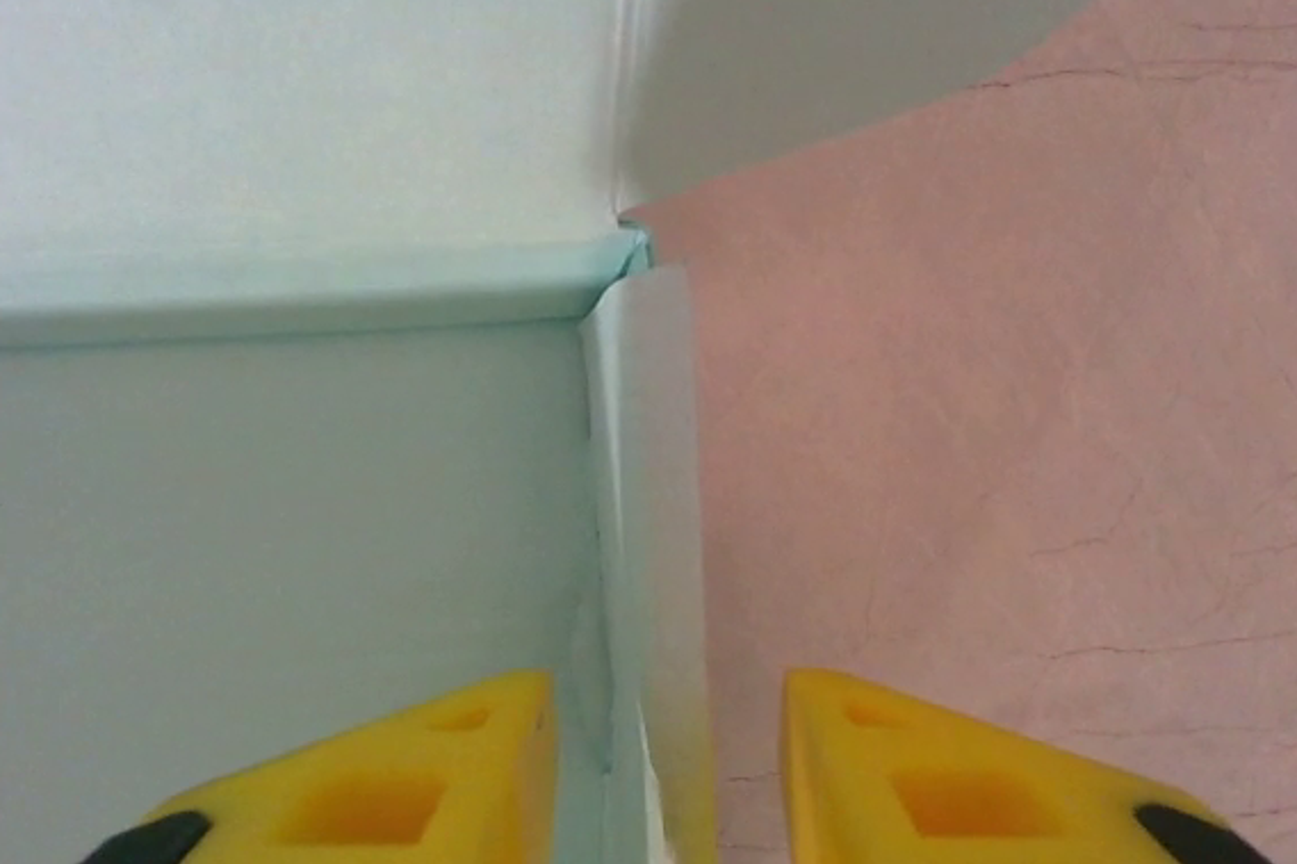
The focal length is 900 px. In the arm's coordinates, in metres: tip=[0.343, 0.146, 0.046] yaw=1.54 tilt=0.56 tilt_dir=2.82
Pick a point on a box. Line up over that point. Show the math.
Box: pixel (315, 404)
Where the gripper would land: (634, 664)
Gap right in the image ≈ -0.041 m
Gap up in the image ≈ 0.034 m
Image right, in the arm's axes = (cos(yaw), sin(yaw)) = (cos(1.54), sin(1.54)) = (0.031, 1.000)
Image up, in the arm's axes = (-sin(yaw), cos(yaw)) = (-1.000, 0.031)
Move = gap right × image right + gap up × image up = -0.041 × (0.031, 1.000) + 0.034 × (-1.000, 0.031) = (-0.035, -0.040) m
Goal = tip + move = (0.343, 0.146) + (-0.035, -0.040) = (0.308, 0.106) m
Distance to move = √((-0.035)² + (-0.040)²) = 0.053 m
Lined up before the move (within 0.02 m)? 0.053 ≥ 0.02, so no
